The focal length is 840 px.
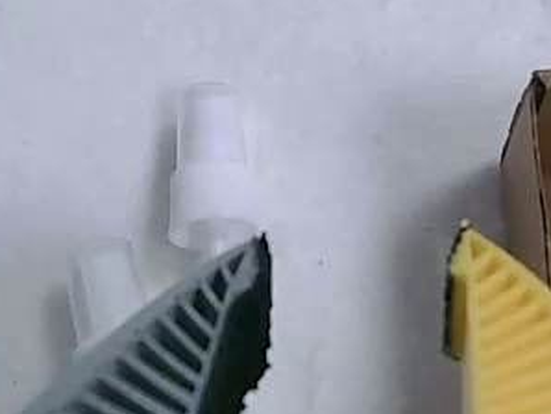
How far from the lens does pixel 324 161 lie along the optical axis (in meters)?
0.230

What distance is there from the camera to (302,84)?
23.7cm

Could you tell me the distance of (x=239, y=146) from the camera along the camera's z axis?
0.221 meters

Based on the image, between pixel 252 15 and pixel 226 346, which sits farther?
pixel 252 15

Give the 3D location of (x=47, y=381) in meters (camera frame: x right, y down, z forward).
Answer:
(-0.057, 0.043, 0.218)

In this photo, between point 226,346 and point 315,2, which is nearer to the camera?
point 226,346

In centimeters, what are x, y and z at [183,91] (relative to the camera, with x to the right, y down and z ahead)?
(-2.6, -3.2, 23.4)

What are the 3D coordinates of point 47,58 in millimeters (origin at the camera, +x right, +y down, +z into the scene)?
(-66, -43, 245)

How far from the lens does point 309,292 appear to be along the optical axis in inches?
8.68

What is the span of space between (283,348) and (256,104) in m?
0.068

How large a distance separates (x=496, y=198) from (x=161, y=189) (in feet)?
0.298

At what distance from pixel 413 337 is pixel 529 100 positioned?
0.068m

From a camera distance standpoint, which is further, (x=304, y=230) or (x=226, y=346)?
(x=304, y=230)

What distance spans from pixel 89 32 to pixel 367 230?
0.329ft

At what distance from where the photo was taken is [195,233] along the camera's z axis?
21.3 centimetres

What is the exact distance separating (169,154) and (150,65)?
0.028m

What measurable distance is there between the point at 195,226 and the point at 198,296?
9.3cm

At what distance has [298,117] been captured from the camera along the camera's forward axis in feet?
0.768

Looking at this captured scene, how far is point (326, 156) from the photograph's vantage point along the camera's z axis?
231mm

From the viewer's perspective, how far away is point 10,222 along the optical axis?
23.1cm

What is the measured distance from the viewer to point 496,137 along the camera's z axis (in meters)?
0.230
